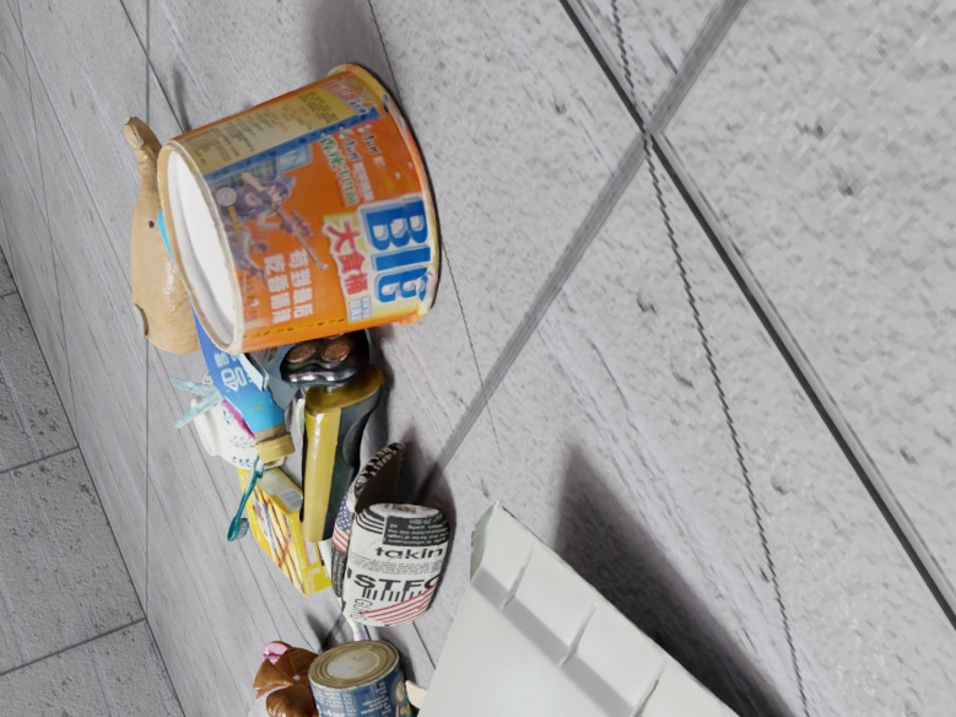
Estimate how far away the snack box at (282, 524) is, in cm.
105.1
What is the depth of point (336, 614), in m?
0.955
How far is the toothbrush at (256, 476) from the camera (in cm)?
100.2
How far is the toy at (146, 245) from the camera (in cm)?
98.9
